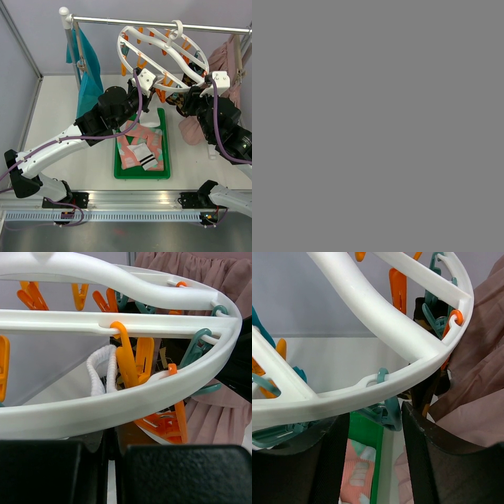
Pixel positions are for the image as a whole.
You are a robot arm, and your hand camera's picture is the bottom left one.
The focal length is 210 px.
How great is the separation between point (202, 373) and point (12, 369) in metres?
0.637

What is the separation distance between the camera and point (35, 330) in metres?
0.124

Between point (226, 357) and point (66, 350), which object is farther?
point (66, 350)

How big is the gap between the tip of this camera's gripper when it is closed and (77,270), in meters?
0.123

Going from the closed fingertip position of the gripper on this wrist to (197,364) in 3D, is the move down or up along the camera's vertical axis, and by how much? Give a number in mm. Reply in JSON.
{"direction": "up", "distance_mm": 26}

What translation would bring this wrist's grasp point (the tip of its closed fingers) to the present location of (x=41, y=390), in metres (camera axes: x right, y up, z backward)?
(-0.288, -0.026, -0.559)

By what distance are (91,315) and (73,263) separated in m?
0.081

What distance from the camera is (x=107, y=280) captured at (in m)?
0.185

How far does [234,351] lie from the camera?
16.1cm

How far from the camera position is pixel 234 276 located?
0.908ft

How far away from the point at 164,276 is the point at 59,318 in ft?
0.628

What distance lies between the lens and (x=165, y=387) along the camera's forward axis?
0.335 ft

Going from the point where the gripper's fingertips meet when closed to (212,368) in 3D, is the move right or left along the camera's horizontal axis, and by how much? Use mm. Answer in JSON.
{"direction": "right", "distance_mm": 61}

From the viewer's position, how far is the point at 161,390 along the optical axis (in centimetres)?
10.1

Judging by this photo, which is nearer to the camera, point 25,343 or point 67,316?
point 67,316

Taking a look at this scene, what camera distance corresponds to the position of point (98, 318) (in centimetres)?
13.0

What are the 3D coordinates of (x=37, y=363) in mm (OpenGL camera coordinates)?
(-295, 50, -668)

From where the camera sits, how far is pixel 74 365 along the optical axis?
77.9cm

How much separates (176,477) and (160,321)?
0.120 m

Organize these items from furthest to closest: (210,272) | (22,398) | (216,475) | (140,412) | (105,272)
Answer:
(22,398) → (210,272) → (105,272) → (140,412) → (216,475)

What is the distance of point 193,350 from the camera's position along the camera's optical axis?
0.147 meters

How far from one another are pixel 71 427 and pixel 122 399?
0.98 inches

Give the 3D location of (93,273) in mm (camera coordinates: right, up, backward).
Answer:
(-29, 94, -182)

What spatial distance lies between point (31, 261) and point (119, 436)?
16.8cm

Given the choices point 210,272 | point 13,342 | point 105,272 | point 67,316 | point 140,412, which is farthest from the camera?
point 13,342

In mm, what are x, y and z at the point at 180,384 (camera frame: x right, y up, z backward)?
(28, -4, -108)

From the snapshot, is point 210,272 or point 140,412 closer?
point 140,412
